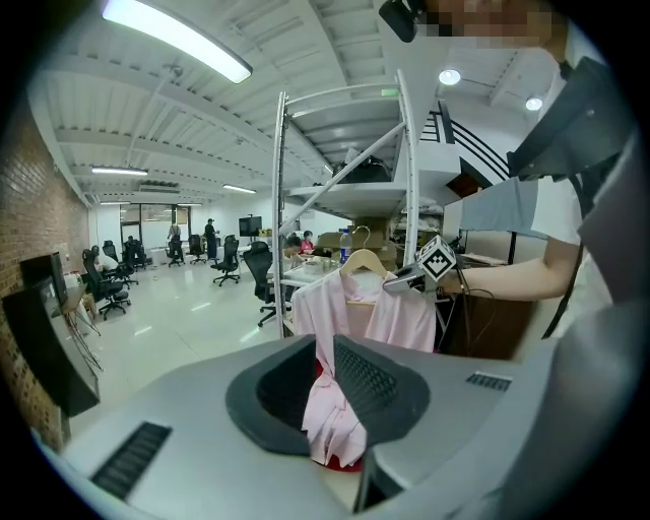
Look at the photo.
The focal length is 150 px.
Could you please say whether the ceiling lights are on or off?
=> They are on
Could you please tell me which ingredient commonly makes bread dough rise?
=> Yeast
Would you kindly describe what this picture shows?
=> A wide-angle view of a bright office with a brick wall and black office chairs, where a pale pink garment hangs on a wooden hanger in front of a metal shelving unit, next to a person's arm.
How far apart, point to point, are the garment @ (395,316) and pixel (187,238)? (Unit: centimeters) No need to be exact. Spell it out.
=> seven hundred ninety-three centimetres
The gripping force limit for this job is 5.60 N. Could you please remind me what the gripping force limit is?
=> 5.60 N
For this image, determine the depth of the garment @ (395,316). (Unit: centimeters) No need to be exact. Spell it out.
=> thirty-nine centimetres
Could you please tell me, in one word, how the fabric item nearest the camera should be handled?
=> Gently
